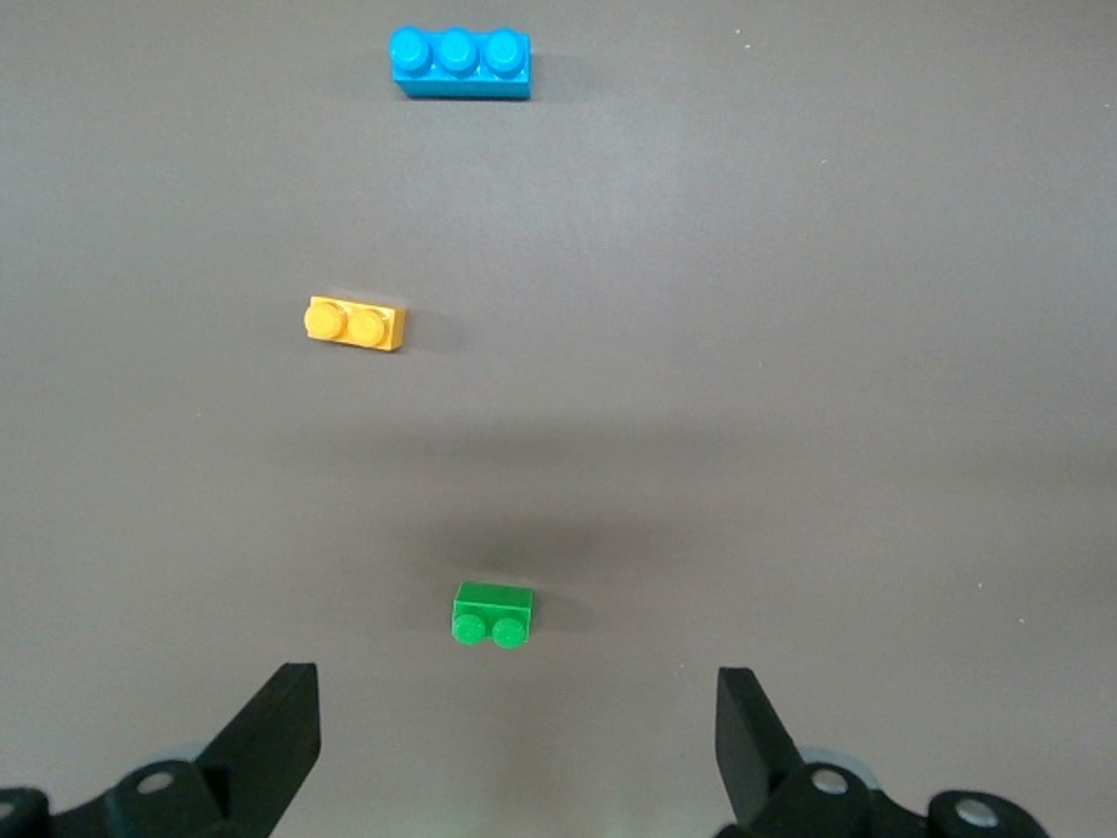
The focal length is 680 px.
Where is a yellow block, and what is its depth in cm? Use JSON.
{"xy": [339, 322], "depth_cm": 49.5}
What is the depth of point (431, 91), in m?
0.489
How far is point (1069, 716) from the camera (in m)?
0.619
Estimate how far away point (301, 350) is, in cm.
54.3
